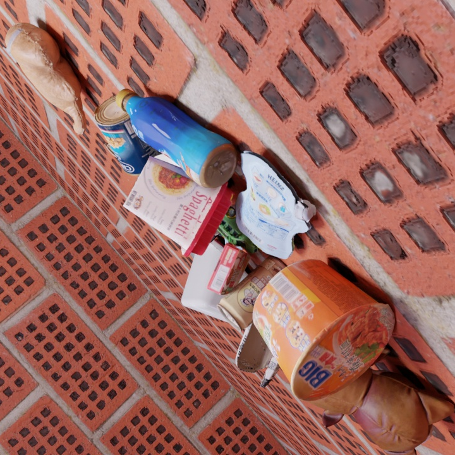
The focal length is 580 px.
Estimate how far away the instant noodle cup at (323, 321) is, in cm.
70.6
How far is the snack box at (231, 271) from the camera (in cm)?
92.3
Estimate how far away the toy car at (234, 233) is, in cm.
89.7
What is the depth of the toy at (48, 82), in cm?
107.1
